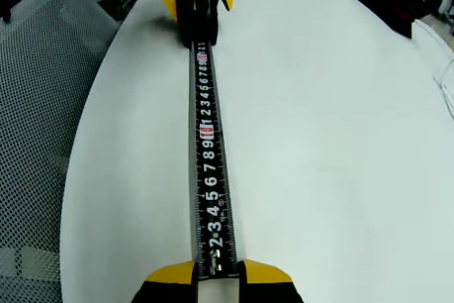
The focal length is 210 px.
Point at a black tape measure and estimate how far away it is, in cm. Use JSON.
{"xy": [215, 247], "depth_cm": 11.8}
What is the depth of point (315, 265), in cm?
12.2
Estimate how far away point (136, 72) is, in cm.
21.1
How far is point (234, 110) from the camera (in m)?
0.180
